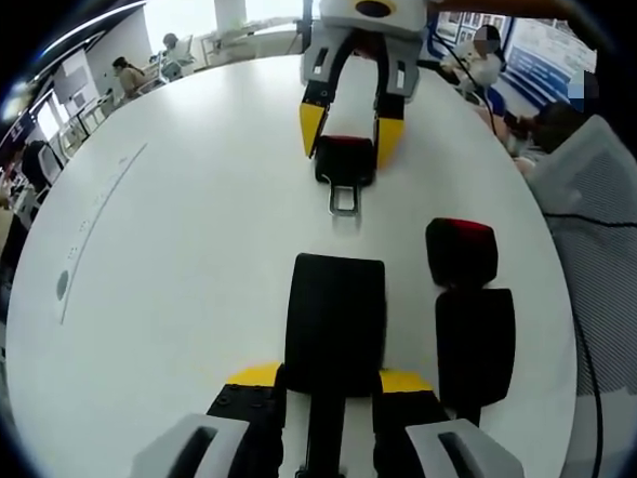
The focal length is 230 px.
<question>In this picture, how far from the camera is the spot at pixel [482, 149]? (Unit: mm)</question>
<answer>It's roughly 240 millimeters from the lens.</answer>
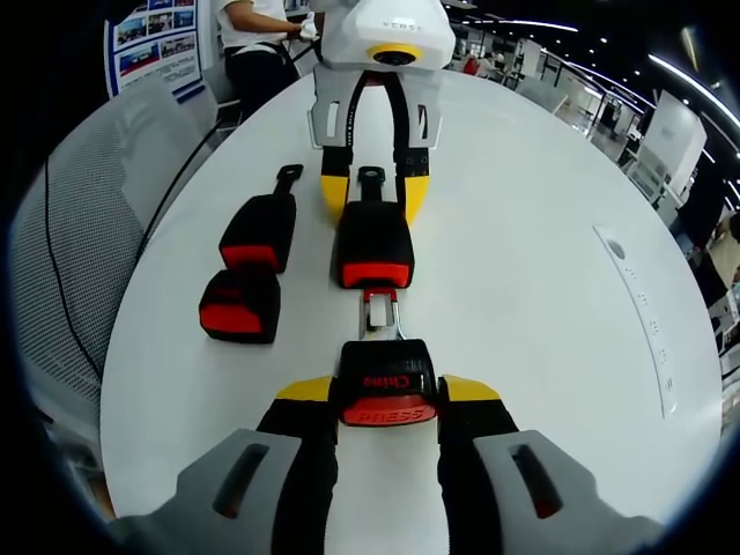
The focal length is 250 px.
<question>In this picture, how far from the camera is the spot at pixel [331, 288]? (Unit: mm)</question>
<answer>It's roughly 175 millimeters from the lens.</answer>
